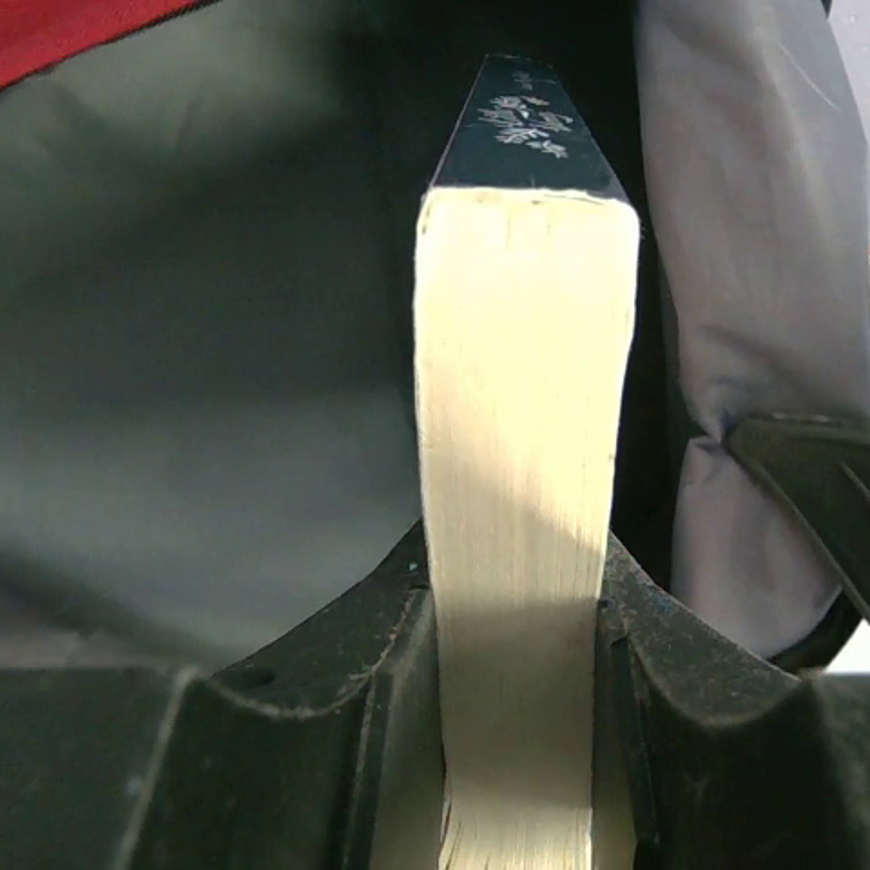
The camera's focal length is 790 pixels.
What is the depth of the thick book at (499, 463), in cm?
9.3
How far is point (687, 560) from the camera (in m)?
0.26
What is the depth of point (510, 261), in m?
0.08
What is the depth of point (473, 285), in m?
0.08
